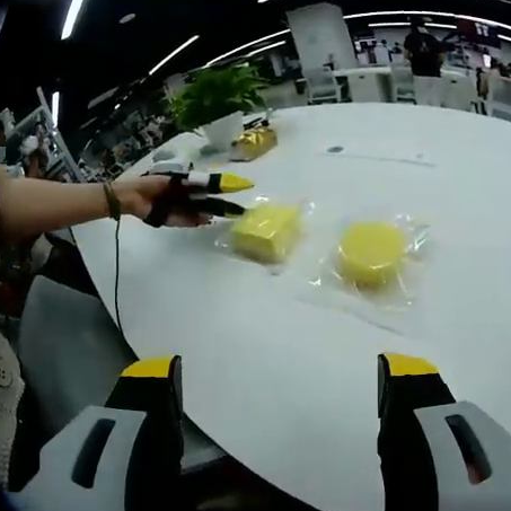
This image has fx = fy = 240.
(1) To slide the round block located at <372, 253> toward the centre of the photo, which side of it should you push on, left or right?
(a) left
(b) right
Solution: b
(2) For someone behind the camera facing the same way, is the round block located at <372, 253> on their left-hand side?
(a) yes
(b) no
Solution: b
